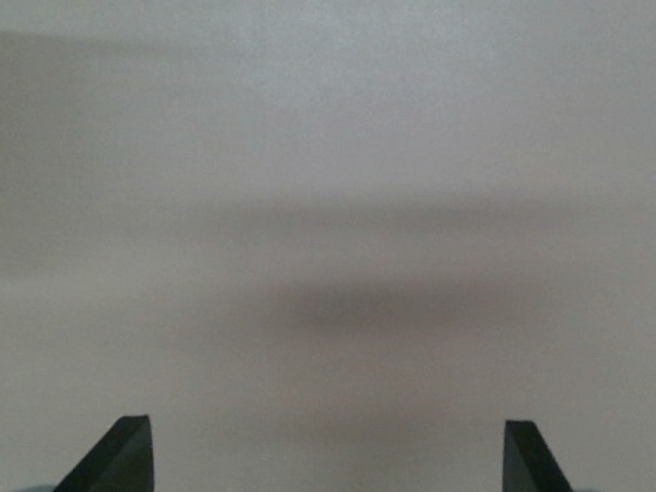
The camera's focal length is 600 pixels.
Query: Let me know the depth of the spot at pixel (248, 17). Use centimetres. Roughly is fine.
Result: about 52 centimetres
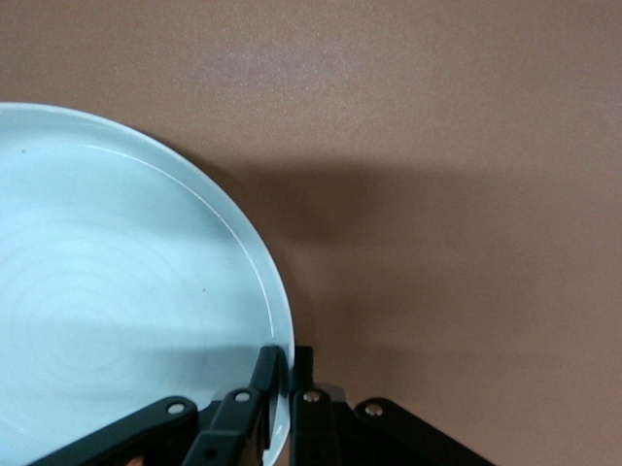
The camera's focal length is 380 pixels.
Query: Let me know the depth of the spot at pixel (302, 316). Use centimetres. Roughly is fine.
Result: about 16 centimetres
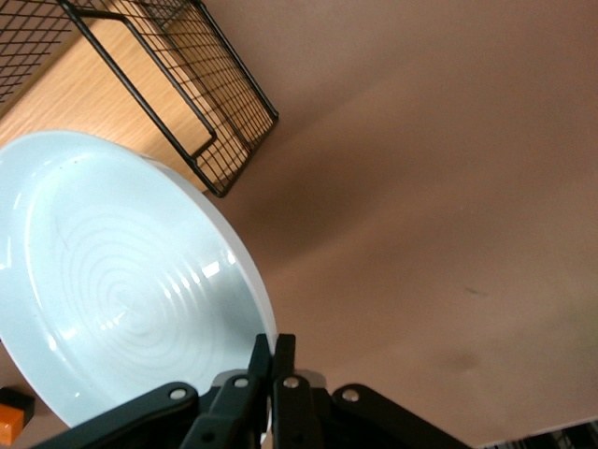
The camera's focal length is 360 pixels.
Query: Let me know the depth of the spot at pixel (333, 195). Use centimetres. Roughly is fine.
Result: about 48 centimetres
